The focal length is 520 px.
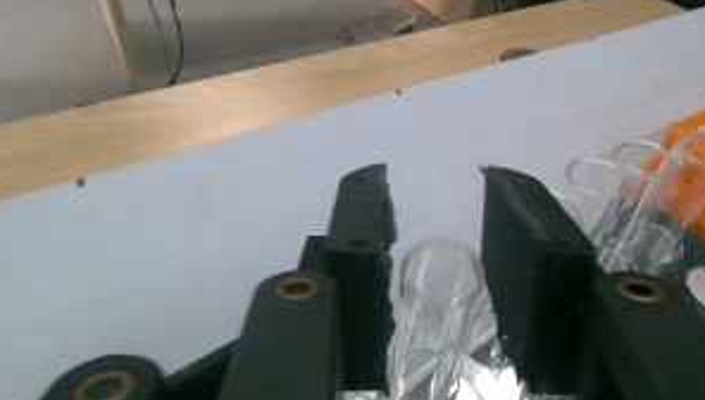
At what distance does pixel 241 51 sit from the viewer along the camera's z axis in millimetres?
1753

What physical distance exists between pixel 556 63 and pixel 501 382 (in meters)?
0.347

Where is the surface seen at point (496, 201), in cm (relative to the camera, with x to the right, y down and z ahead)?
(2.8, 0.0, 9.8)

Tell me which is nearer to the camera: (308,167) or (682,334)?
(682,334)

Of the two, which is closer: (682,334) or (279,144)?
(682,334)

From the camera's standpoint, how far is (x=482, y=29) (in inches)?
18.63

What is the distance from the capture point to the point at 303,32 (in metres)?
1.878

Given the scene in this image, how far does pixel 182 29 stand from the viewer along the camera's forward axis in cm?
183.9

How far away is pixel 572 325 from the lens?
0.077m

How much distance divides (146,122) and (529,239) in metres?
0.318

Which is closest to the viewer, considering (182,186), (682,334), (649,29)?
(682,334)

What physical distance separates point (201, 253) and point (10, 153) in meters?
0.161

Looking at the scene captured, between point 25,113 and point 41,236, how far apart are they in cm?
144.9

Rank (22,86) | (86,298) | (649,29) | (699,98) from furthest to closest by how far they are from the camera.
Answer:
(22,86), (649,29), (699,98), (86,298)

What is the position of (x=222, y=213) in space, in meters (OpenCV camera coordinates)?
(-0.064, 0.007, 0.263)

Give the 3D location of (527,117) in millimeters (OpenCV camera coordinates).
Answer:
(116, -54, 336)

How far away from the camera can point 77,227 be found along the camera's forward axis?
253 mm

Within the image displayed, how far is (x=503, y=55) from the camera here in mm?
438

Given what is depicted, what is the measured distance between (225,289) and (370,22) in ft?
6.127

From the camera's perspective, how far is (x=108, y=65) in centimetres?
167.6

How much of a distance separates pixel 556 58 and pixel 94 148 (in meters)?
0.335

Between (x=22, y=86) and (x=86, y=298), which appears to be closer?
(x=86, y=298)

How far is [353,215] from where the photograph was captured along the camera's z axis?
0.090 m
